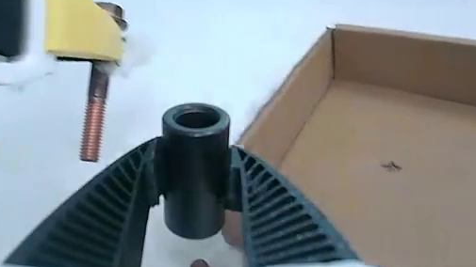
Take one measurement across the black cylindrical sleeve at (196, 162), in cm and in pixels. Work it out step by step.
Physical size ≈ 4.0 cm
Edge pixels: (196, 103), (196, 238)
Apparent size = 238 − 103 = 135 px
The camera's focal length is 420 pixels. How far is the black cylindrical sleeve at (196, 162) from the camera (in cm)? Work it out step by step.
Distance = focal length × physical size / apparent size = 420 × 4.0 / 135 = 12.4 cm
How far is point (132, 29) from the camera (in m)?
0.42
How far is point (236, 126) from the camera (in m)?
0.28
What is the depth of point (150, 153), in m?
0.12
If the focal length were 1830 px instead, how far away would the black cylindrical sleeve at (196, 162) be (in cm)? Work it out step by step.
Distance = focal length × physical size / apparent size = 1830 × 4.0 / 135 = 54.2 cm
